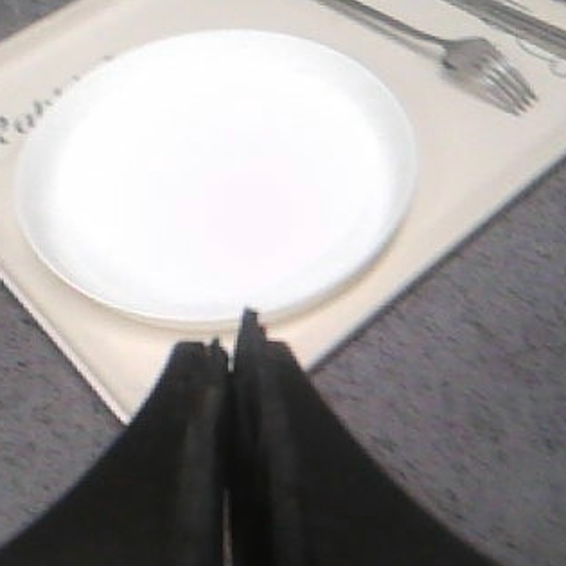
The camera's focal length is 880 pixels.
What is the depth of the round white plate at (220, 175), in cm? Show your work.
Actual size ≈ 18.1 cm
Opposite edges: (18, 214), (414, 141)
Size in the image = √((414 - 18)² + (214 - 141)²) = 403 px
Distance from the camera = focal length × actual size / size in the image = 880 × 18.1 / 403 = 39.5 cm
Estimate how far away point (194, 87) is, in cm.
46.0
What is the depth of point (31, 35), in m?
0.504
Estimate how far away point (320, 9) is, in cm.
50.4
